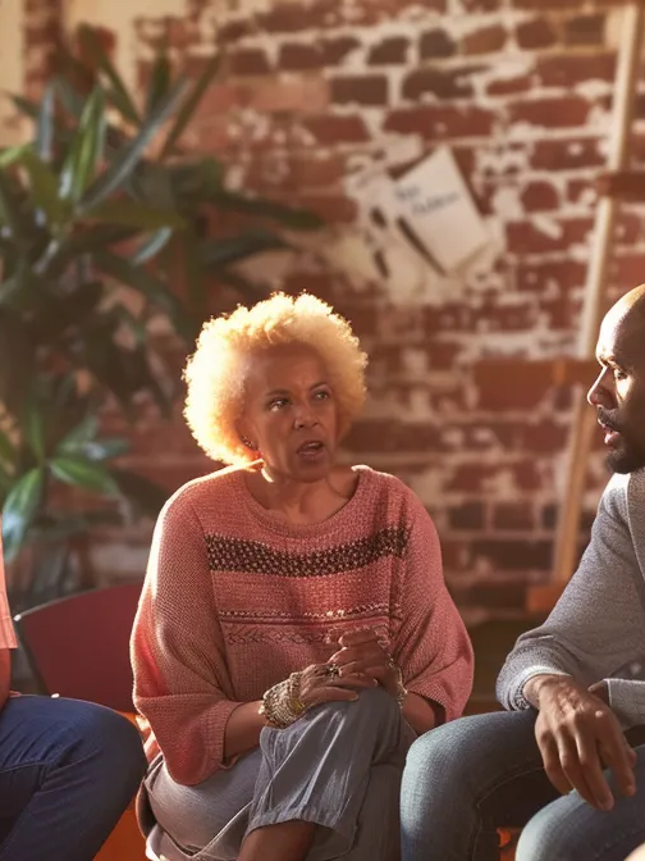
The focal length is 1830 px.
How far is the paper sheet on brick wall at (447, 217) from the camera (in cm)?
420.3
